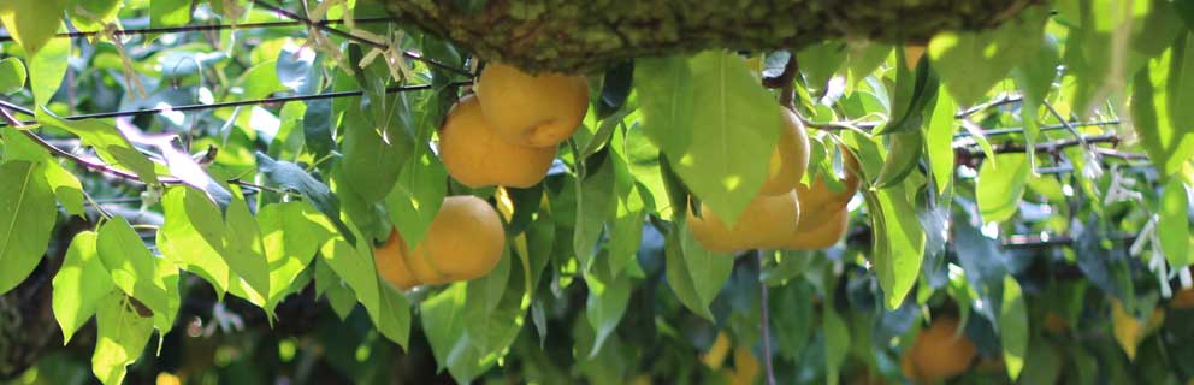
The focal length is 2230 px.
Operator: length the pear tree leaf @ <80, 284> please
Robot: 9.0 centimeters
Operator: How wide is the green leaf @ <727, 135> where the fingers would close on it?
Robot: 8.9 centimeters
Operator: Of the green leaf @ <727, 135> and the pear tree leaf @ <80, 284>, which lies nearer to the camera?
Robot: The green leaf
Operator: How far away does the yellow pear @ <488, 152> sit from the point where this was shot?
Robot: 172.3 centimeters
